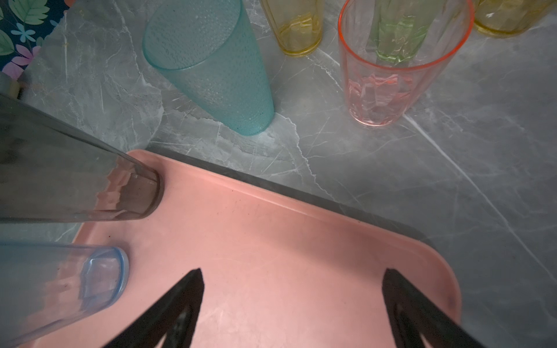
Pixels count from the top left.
(1) Can you tell how far the spot at (122, 218) is from the camera? A rough figure will do.
Solution: approx. 207 millimetres
(2) is the spot at (302, 139) nearer to camera compared to the spot at (233, 118)
(yes/no)
Solution: no
(3) Which is the closer of the two, the spot at (408, 213) or the spot at (330, 65)?
Solution: the spot at (408, 213)
